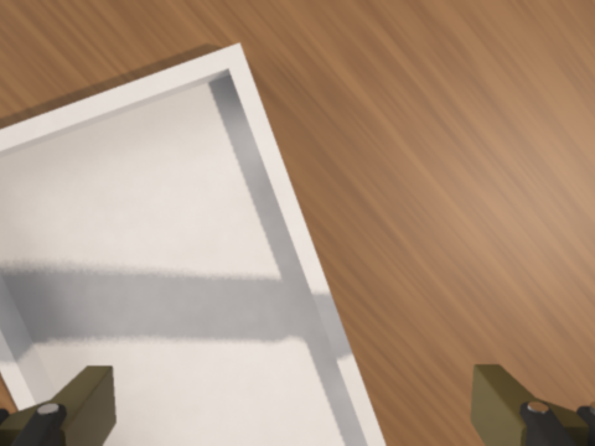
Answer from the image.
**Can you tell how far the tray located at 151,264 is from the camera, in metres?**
0.215 m

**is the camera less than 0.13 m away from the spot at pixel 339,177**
No

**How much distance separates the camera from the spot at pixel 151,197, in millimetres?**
211 mm

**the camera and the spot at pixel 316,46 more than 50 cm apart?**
No

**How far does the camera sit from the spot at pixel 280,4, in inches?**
8.1 in

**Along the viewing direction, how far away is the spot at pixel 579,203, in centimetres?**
22.7 cm

